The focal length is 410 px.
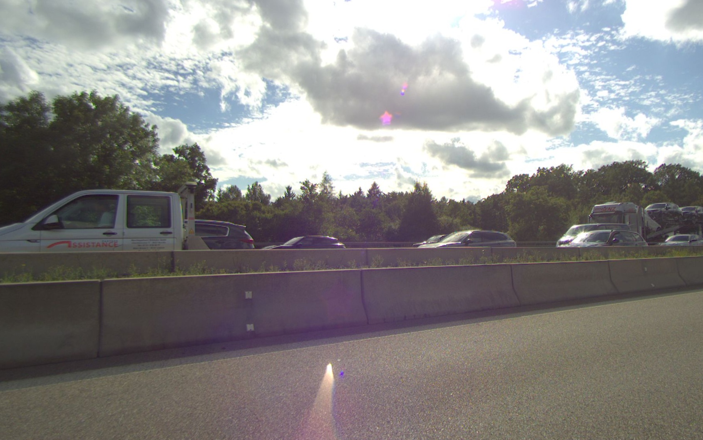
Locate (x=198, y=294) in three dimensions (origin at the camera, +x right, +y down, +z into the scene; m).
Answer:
(-1.96, 0.92, 5.37)

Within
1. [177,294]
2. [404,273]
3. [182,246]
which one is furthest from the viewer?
[182,246]

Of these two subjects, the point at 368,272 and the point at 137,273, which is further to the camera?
the point at 368,272

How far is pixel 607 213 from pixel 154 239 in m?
31.0

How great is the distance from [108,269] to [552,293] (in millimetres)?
8195

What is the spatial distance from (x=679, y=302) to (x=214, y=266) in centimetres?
930

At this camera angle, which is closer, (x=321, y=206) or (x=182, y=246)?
(x=182, y=246)

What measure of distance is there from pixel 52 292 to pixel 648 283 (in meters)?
12.5

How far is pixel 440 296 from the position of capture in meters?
7.21

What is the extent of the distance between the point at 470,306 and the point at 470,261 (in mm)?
886

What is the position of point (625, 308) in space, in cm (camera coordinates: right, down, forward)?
(527, 162, 763)

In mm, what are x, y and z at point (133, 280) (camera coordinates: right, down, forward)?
(-2635, 703, 5072)

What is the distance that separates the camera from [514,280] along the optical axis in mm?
8228

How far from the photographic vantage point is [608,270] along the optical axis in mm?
9912

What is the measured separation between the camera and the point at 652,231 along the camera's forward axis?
30.2m

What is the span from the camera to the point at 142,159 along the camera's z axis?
3364cm

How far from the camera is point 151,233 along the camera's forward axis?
293 inches

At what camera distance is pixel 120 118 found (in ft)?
103

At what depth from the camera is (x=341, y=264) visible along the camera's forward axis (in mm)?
7305

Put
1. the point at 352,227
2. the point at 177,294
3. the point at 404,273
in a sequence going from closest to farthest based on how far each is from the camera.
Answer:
the point at 177,294 < the point at 404,273 < the point at 352,227

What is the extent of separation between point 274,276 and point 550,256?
744 cm

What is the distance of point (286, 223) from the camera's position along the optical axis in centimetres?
3465

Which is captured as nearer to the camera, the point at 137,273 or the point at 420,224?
the point at 137,273
